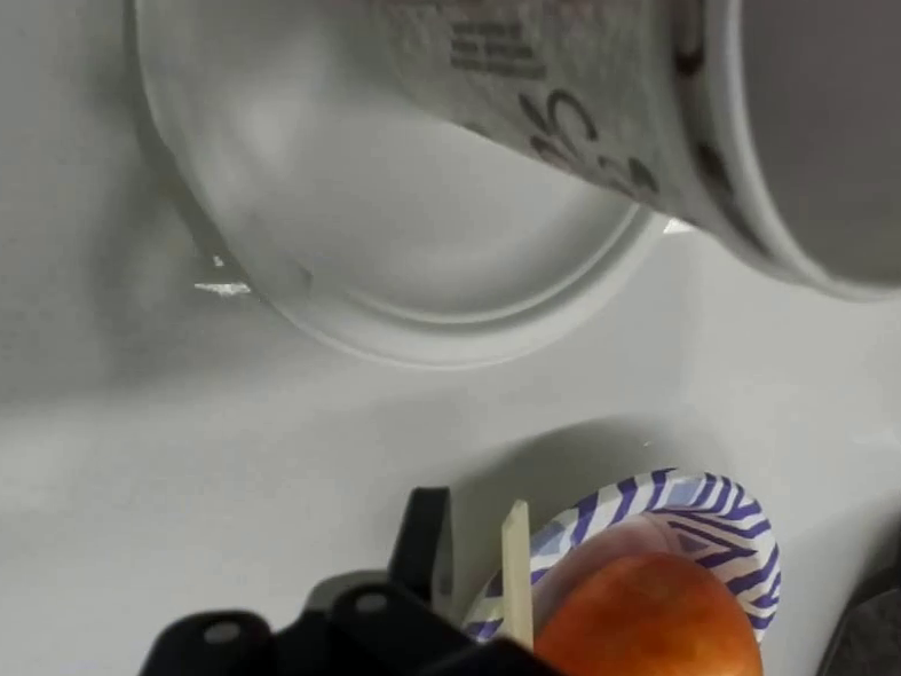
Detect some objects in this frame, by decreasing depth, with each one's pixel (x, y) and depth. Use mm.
- blue striped paper bowl: [711, 520]; 279 mm
- wooden stick: [518, 625]; 222 mm
- white plate: [384, 229]; 202 mm

